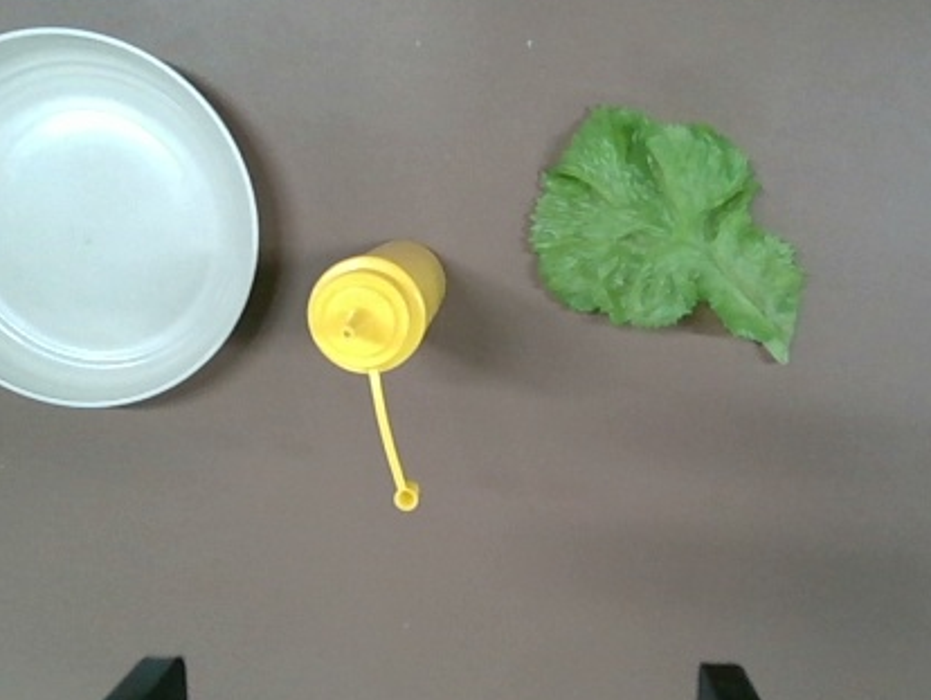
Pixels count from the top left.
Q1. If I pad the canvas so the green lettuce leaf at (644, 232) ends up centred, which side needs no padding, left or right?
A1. left

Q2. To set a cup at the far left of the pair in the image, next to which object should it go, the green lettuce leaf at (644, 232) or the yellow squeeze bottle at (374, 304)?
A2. the yellow squeeze bottle

